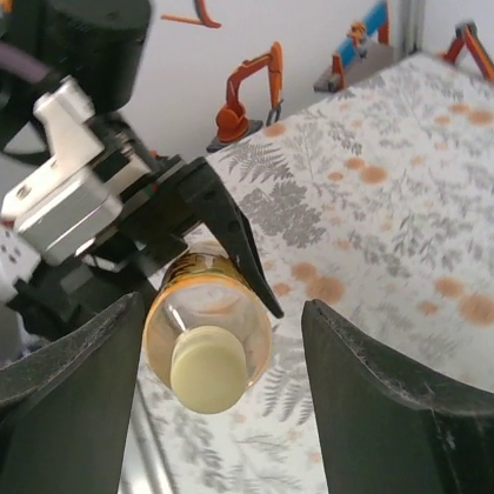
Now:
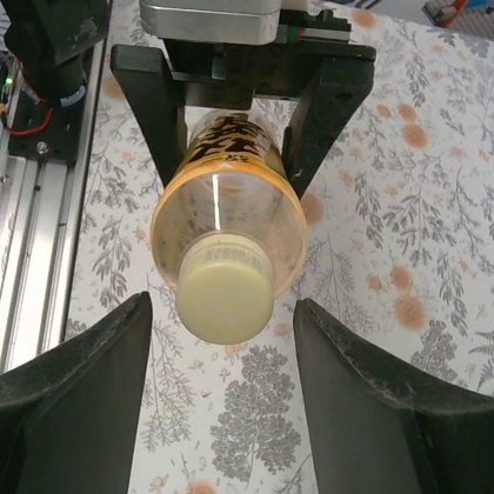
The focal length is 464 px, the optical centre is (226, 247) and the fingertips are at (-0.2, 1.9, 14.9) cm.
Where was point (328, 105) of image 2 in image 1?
[207, 206]
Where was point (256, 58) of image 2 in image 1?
[145, 218]
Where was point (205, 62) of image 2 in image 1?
[130, 244]
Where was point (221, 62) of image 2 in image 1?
[134, 237]
